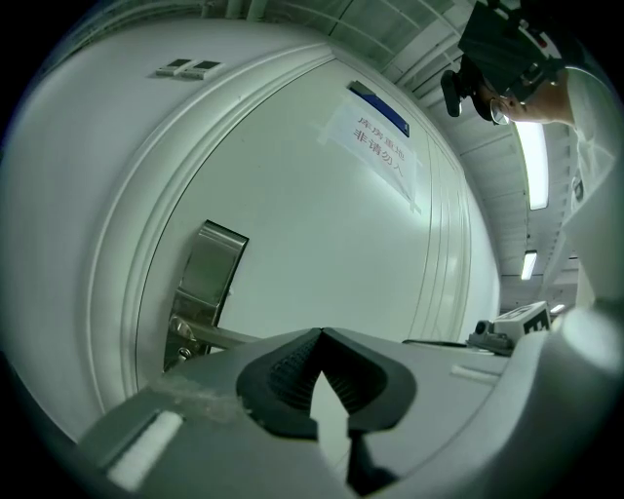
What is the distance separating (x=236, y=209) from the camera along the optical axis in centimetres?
20.5

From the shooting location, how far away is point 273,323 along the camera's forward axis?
215 millimetres

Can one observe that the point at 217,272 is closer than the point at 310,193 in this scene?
Yes

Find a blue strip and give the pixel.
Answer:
(380, 105)

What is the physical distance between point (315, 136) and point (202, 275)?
33.3cm

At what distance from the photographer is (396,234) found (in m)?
0.329

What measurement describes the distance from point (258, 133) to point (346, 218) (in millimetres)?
236

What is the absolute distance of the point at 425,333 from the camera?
0.358 meters

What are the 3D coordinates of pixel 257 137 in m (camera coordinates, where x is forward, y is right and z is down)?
(0.222, -0.103, -0.207)

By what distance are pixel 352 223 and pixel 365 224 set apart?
0.107ft

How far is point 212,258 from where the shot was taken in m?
0.184

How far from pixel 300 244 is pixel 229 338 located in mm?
170

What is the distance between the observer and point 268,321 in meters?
0.212

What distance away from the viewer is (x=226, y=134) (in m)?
0.199

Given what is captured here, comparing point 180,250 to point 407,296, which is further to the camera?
point 407,296

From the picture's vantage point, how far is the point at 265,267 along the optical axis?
8.57 inches

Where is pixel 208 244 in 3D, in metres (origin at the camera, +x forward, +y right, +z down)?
(0.182, -0.150, -0.009)

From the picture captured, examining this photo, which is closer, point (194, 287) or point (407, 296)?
point (194, 287)
